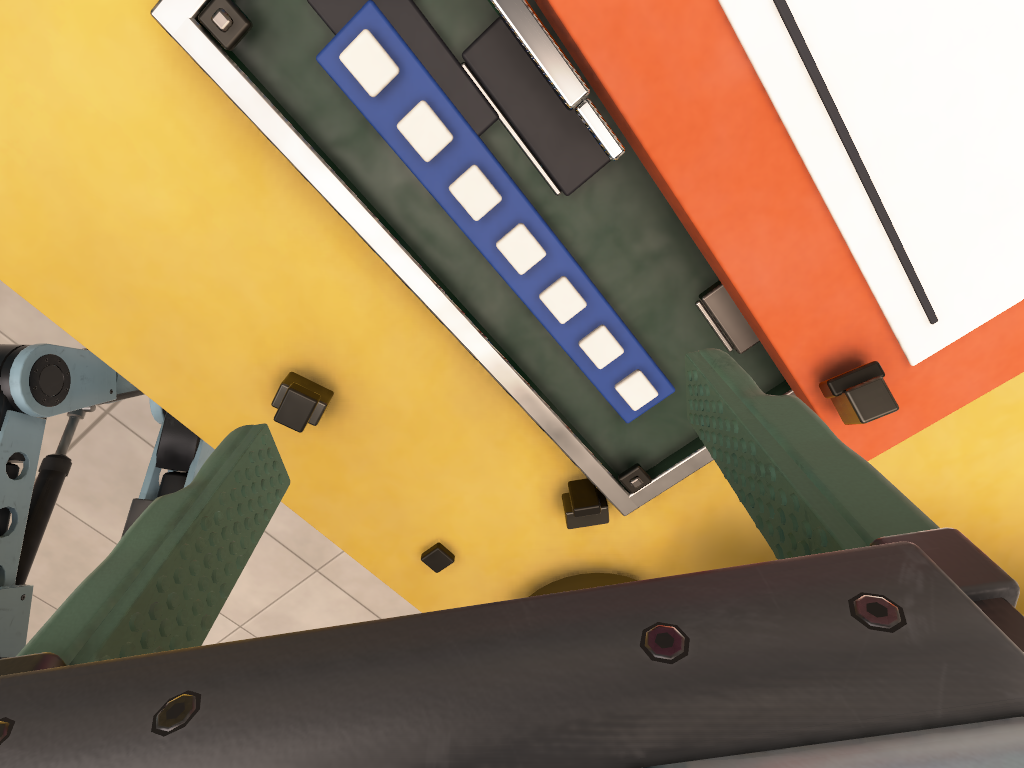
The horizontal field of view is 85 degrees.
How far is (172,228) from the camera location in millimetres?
334

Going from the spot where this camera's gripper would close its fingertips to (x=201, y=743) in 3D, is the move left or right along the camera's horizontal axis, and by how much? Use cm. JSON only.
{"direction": "left", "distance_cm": 2.1}

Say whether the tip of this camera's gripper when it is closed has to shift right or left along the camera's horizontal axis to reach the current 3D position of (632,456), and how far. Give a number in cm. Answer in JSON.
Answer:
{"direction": "right", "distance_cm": 9.5}

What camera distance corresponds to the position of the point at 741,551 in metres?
0.457

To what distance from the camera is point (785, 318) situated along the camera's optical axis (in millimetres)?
305

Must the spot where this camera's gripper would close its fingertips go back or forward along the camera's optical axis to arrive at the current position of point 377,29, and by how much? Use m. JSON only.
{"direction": "forward", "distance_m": 0.124}

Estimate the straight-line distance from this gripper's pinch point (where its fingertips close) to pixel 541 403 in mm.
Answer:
215

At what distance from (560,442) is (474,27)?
0.245 meters

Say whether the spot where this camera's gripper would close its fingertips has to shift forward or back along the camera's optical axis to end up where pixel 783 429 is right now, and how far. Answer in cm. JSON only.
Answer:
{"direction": "back", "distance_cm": 4.6}

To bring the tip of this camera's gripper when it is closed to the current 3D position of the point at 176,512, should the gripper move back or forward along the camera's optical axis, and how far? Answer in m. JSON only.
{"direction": "back", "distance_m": 0.037}

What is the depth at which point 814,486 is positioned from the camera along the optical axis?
0.092 metres

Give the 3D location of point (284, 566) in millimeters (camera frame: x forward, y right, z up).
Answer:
(1418, -573, -460)

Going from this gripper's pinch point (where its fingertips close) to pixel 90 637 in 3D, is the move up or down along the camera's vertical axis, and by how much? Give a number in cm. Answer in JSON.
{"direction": "down", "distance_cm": 3.0}

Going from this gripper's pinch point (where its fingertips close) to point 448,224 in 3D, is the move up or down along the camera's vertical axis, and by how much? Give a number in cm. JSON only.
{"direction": "up", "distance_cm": 10.2}

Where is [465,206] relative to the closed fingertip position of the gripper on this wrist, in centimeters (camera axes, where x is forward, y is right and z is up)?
(15.8, -1.7, 10.8)

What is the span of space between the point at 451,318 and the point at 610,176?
122 mm

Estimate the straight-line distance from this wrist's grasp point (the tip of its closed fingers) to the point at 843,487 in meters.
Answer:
0.088

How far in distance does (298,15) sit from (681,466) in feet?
1.140

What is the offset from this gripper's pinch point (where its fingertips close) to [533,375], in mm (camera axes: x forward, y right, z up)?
(220, 23, 15)

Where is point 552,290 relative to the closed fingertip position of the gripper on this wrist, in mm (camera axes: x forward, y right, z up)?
(181, 33, 65)
